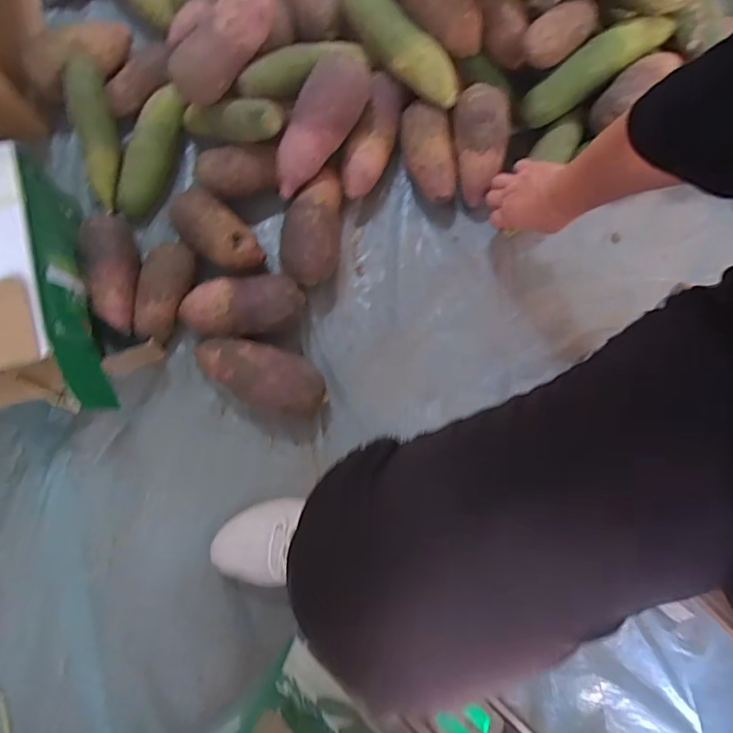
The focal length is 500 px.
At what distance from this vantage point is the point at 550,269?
2.352ft

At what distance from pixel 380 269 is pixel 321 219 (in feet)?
0.363

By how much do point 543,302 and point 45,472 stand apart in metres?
0.689

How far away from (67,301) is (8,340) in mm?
90

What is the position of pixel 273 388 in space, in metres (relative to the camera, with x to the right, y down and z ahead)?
(-0.112, 0.026, 0.605)

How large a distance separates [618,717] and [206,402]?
0.626m

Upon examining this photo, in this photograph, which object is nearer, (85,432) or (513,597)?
(513,597)

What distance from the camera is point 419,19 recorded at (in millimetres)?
660

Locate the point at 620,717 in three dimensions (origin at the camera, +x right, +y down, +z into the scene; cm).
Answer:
(29.5, 40.9, 58.8)

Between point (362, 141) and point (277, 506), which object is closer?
point (277, 506)

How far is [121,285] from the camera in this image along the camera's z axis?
64.2 cm

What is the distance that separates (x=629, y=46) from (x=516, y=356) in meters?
0.442

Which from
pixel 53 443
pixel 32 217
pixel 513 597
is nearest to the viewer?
pixel 513 597

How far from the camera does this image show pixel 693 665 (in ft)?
1.996

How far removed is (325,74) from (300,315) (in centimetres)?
29.6

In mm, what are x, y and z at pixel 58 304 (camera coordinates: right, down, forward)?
(-354, -71, 581)

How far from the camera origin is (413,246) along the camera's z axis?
0.709 metres

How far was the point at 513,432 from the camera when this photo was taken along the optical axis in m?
0.293

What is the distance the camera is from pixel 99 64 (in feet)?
2.345

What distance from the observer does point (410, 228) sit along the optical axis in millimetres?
709

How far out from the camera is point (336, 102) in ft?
2.066

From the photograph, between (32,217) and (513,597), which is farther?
(32,217)

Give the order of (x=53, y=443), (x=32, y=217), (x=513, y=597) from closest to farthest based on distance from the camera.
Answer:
(x=513, y=597), (x=32, y=217), (x=53, y=443)
